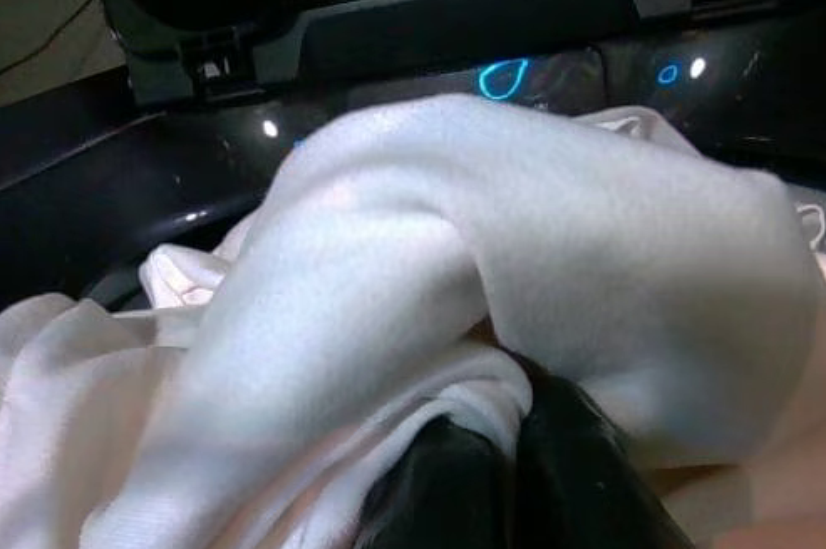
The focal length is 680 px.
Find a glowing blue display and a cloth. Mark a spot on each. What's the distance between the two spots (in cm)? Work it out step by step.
Glowing blue display: at (495, 77), depth ≈ 42.3 cm
Cloth: at (163, 467), depth ≈ 8.1 cm
Offset in the image plane ≈ 20.3 cm
Depth offset = 42.3 - 8.1 = 34.2 cm
Straight-line distance = sqrt(offset in the image plane^2 + depth offset^2) = sqrt(20.3^2 + 34.2^2) = 39.8 cm
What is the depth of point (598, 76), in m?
0.405
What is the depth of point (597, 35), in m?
0.396
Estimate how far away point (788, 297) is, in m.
0.083
